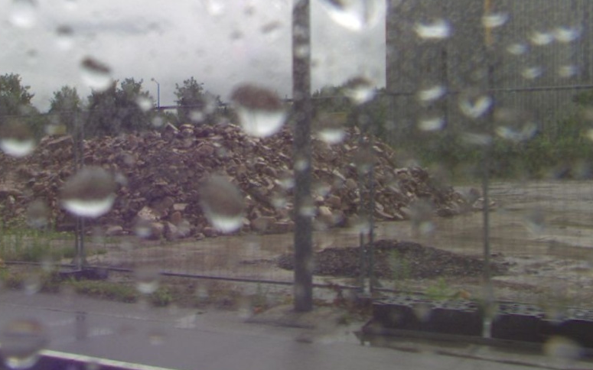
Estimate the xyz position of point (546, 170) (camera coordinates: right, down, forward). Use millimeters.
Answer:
(13988, -881, 46851)

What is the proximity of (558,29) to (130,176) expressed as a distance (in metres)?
62.2

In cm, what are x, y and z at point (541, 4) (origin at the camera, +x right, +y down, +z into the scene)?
(2071, -1516, 7036)

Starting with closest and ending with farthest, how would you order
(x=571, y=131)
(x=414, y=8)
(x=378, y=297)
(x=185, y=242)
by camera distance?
(x=378, y=297)
(x=185, y=242)
(x=571, y=131)
(x=414, y=8)

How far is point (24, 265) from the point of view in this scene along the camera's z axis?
8969 mm

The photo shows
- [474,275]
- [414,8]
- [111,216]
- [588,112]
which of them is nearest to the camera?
[474,275]

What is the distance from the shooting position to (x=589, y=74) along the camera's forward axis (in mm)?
72884

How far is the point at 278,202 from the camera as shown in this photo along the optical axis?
52.0 feet

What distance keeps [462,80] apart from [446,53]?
11.9 ft

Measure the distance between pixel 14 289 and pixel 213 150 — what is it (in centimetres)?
860

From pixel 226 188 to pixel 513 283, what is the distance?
727cm

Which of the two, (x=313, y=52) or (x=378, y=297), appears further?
(x=378, y=297)

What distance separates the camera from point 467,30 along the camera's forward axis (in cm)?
7278

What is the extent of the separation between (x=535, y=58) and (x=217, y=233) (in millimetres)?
60859

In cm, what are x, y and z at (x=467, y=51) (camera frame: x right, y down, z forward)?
(1522, -1176, 7284)

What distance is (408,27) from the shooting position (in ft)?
265

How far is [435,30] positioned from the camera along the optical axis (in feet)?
253

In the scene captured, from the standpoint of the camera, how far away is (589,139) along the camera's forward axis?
53.3 m

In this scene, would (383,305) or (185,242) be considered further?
(185,242)

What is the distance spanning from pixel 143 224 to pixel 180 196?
1236 mm

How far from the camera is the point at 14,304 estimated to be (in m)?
7.59

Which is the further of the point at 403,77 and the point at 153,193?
the point at 403,77

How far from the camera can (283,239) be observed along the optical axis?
14.6 meters
